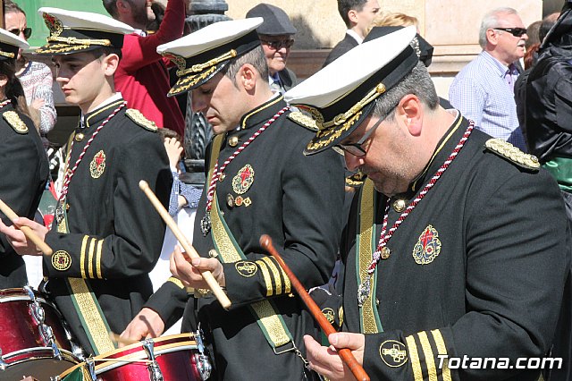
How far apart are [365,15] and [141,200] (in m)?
7.73

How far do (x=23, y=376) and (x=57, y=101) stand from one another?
1281 cm

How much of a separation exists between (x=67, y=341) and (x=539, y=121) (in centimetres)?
417

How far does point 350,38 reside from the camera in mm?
16187

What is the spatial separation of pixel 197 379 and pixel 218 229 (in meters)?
0.59

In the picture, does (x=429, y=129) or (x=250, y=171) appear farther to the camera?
(x=250, y=171)

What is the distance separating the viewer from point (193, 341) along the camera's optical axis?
8266mm

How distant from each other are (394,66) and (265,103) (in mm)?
2423

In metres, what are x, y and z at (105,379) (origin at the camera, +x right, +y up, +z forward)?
(-0.68, -0.71, 8.08)

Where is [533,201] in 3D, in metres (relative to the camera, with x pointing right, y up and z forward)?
(0.69, -0.03, 6.00)

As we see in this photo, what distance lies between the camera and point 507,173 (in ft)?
20.0

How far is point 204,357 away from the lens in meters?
8.28

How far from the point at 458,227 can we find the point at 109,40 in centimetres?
415

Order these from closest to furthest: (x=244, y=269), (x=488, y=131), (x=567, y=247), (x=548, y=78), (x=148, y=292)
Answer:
(x=567, y=247) < (x=244, y=269) < (x=148, y=292) < (x=548, y=78) < (x=488, y=131)

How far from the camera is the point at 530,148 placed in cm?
1270

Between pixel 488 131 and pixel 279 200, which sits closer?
pixel 279 200

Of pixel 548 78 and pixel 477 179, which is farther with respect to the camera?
pixel 548 78

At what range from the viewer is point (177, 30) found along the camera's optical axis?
49.2ft

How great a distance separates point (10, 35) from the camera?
1061cm

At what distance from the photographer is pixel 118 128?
31.4ft

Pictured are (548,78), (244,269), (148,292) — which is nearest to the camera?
(244,269)

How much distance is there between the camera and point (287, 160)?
823 centimetres

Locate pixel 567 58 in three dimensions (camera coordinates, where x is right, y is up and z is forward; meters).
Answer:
(1.63, 0.76, 12.43)
